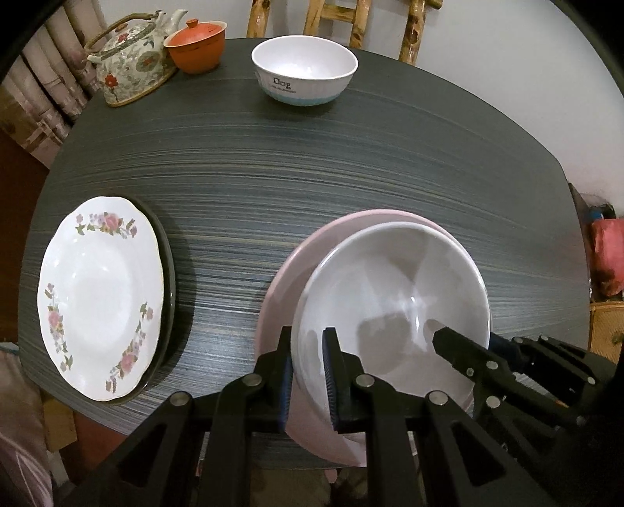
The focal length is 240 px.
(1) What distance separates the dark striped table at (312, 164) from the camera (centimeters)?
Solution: 22.1 cm
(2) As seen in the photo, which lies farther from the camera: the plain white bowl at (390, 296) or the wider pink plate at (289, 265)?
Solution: the plain white bowl
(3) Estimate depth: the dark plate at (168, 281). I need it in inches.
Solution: 6.0 in
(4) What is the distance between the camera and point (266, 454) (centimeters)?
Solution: 16.7 cm
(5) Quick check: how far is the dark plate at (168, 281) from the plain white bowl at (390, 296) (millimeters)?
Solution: 157 mm
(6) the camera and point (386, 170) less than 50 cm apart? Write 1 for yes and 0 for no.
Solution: 1
